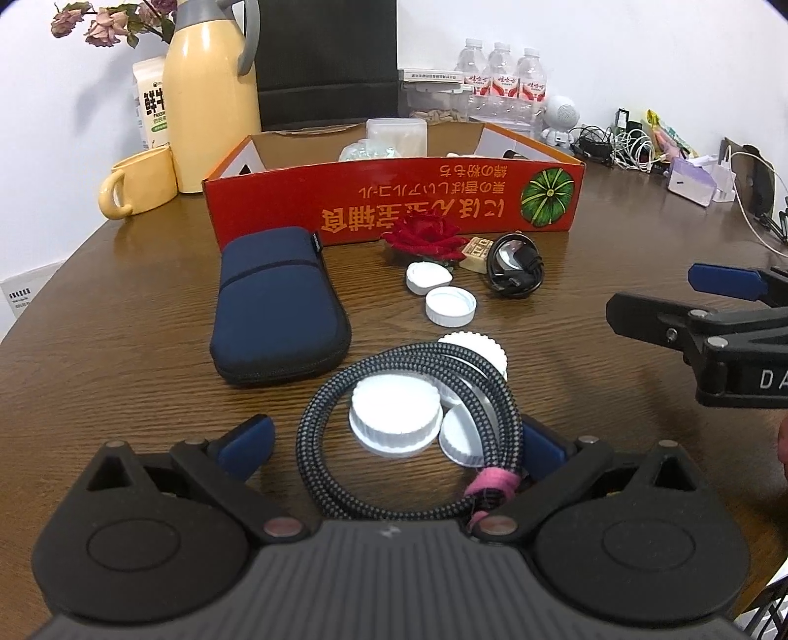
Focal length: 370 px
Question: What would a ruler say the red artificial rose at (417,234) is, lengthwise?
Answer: 2.1 in

